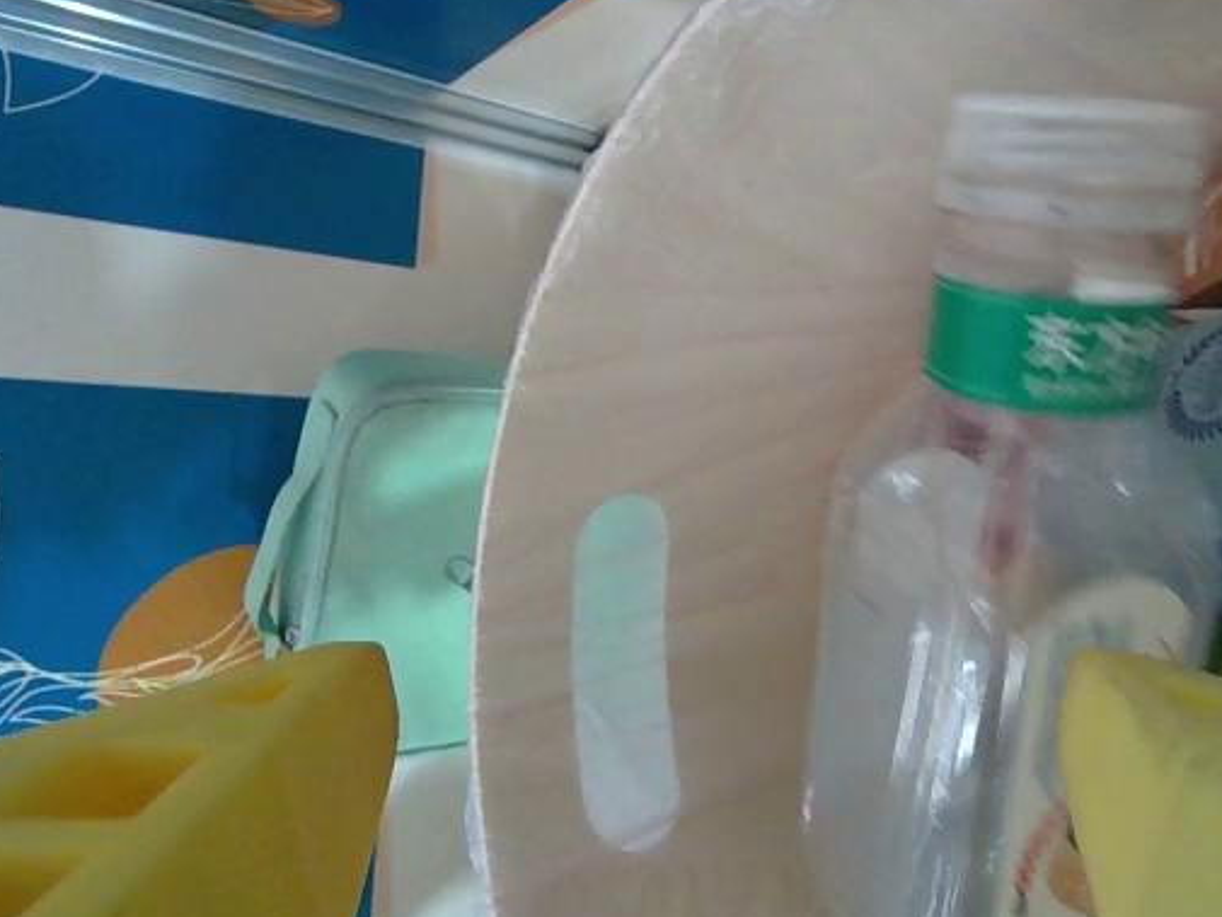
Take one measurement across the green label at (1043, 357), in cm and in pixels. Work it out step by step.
True span ≈ 1.7 cm
Edge pixels: (1037, 409), (1051, 298)
Apparent span = √((1051 − 1037)² + (409 − 298)²) = 112 px
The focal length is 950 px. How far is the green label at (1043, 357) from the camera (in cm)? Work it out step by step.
Depth = focal length × true span ÷ apparent span = 950 × 1.7 ÷ 112 = 14.4 cm
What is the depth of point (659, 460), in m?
0.252
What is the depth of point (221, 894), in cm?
6.4
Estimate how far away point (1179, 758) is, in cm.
7.1
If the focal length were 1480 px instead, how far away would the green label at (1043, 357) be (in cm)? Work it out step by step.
Depth = focal length × true span ÷ apparent span = 1480 × 1.7 ÷ 112 = 22.5 cm
